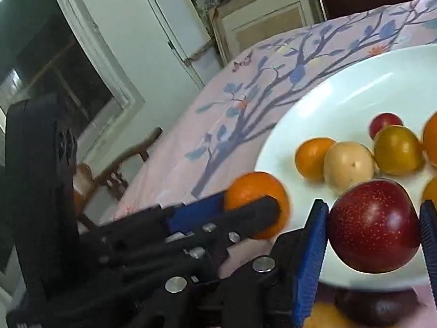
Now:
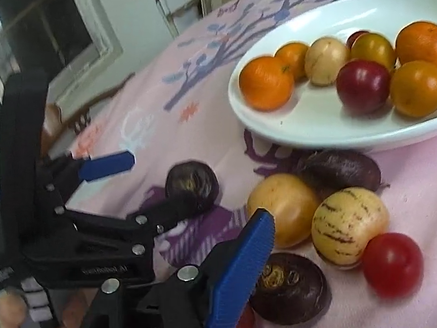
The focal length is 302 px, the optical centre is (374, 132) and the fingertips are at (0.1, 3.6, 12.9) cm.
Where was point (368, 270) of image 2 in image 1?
out of view
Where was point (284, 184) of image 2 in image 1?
[325, 320]
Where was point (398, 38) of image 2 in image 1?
[423, 132]
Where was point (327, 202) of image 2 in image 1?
out of view
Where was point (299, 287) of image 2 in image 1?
out of view
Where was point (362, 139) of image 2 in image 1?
[391, 283]
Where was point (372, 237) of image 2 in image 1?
out of view
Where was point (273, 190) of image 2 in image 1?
out of view
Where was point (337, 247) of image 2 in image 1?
out of view
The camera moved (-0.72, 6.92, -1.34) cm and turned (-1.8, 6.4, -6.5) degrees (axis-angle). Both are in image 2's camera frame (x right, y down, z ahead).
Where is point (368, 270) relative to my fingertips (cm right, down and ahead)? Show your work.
In image 1: out of view, so can't triangulate
Depth ≈ 12.2 cm
Right of the camera ≈ -0.3 cm
Down from the camera ≈ 6.0 cm
Offset = (right, down, depth) − fingertips = (-0.3, 6.0, 12.2) − (0.1, 3.6, 12.9) = (-0.4, 2.4, -0.7) cm
Between the fingers? no
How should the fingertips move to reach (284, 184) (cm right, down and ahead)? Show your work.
In image 1: (325, 320)
Lens distortion: too large to triangulate
Depth ≈ 15.8 cm
Right of the camera ≈ -4.9 cm
Down from the camera ≈ 2.9 cm
Offset = (right, down, depth) − fingertips = (-4.9, 2.9, 15.8) − (0.1, 3.6, 12.9) = (-5.0, -0.7, 2.9) cm
Between the fingers? no
